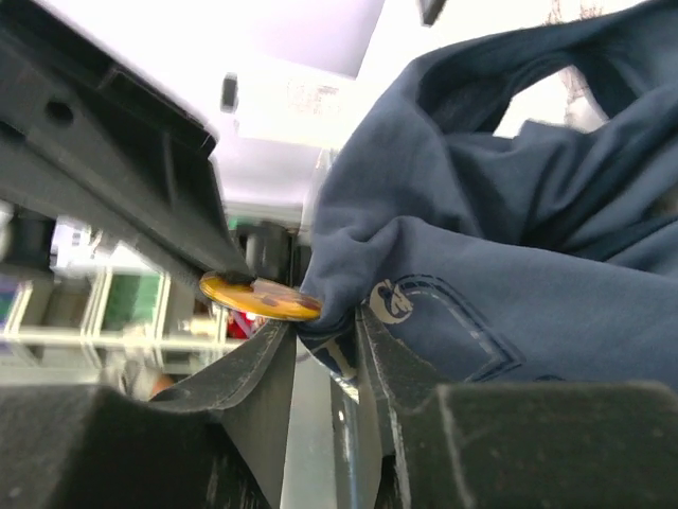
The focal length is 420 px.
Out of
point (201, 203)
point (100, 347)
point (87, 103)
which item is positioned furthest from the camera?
point (100, 347)

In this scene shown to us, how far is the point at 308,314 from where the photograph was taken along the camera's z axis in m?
0.129

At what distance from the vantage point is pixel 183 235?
139mm

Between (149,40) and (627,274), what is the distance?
655mm

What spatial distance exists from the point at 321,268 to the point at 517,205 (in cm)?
8.2

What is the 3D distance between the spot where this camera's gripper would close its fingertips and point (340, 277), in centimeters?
1.9

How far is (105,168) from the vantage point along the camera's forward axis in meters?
0.136

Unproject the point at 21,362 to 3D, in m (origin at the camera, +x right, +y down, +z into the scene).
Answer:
(-1.640, 0.539, 2.104)

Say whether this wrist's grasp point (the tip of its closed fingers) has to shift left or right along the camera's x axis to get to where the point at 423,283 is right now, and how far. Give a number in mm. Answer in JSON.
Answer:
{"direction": "right", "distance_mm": 33}

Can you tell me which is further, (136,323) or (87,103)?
(136,323)

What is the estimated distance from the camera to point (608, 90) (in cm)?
17.4

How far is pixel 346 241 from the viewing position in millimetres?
139

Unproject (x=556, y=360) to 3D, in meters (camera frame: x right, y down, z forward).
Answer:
(0.067, 0.032, 0.129)

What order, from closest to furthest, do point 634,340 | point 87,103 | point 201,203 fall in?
1. point 634,340
2. point 87,103
3. point 201,203

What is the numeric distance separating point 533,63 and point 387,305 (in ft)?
0.387

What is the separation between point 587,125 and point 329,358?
0.171 m

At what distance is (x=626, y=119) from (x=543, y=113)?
85mm

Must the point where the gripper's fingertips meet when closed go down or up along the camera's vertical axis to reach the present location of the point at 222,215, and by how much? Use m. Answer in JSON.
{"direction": "up", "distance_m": 0.037}

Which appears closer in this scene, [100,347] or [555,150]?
[555,150]

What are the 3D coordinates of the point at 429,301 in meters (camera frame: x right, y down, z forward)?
(0.029, 0.015, 0.138)

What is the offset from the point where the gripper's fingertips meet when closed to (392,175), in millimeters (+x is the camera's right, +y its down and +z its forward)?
(25, -50, 5)

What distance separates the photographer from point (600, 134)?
0.161 m

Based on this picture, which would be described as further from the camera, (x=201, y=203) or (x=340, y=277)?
(x=201, y=203)

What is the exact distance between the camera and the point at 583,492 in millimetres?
29

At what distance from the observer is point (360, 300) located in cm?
13.8

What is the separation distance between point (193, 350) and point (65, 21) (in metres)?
2.196

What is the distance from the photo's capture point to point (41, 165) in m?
0.136
